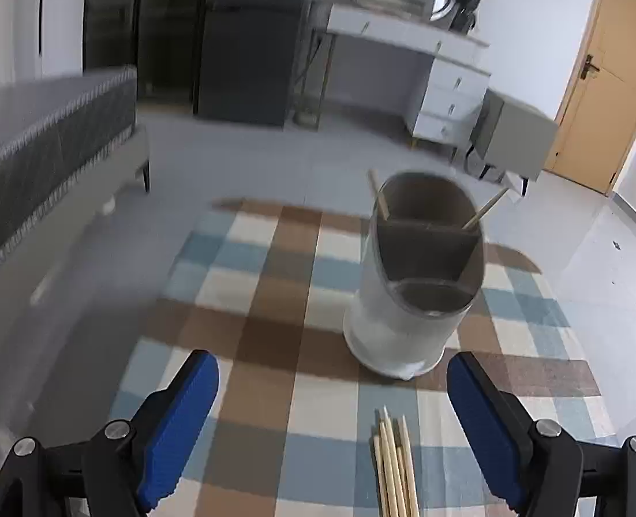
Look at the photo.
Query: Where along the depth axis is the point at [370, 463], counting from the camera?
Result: approx. 28.0 centimetres
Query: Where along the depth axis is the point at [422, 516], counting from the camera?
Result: approx. 24.0 centimetres
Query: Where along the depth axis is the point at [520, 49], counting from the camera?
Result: approx. 179.3 centimetres
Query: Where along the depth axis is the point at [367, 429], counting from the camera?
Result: approx. 30.8 centimetres
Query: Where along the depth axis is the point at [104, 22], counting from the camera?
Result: approx. 141.0 centimetres
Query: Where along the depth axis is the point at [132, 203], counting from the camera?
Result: approx. 110.6 centimetres
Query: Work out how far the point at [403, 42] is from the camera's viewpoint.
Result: approx. 150.6 centimetres
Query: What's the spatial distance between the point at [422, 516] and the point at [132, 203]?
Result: approx. 120.8 centimetres
